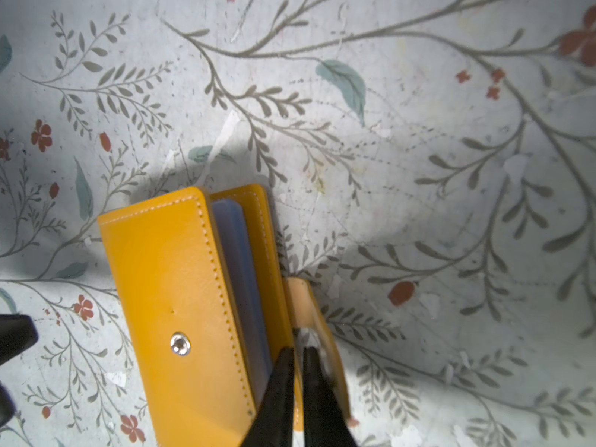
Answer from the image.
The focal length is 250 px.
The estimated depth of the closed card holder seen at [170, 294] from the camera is 0.09 metres.
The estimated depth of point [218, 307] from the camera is 0.09 metres.
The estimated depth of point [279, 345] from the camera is 0.11 metres.
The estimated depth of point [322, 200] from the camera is 0.10 metres.
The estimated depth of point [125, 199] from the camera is 0.13 metres.
